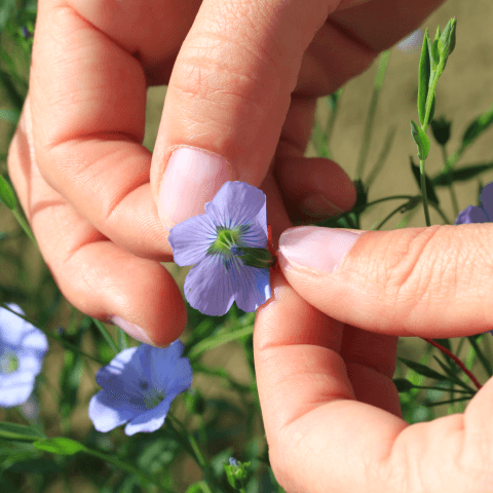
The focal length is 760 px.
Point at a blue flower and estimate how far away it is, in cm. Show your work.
Position in the image: (224, 251)
Endpoints: (215, 314), (234, 182)
Span in pixels = sqrt((234 - 215)^2 + (314 - 182)^2) = 133 px
True span ≈ 2.1 cm
Depth = focal length * true span / span in pixels = 760 * 2.1 / 133 = 12.0 cm
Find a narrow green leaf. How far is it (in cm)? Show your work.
Position in the image: (423, 78)
Endpoints: (421, 124), (426, 30)
Span in pixels = sqrt((426 - 421)^2 + (124 - 30)^2) = 94 px
True span ≈ 1.5 cm
Depth = focal length * true span / span in pixels = 760 * 1.5 / 94 = 12.1 cm
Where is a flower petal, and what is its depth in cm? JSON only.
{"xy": [210, 287], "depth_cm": 12.3}
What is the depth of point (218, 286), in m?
0.123
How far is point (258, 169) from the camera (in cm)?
12.4
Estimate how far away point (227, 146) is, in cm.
11.8
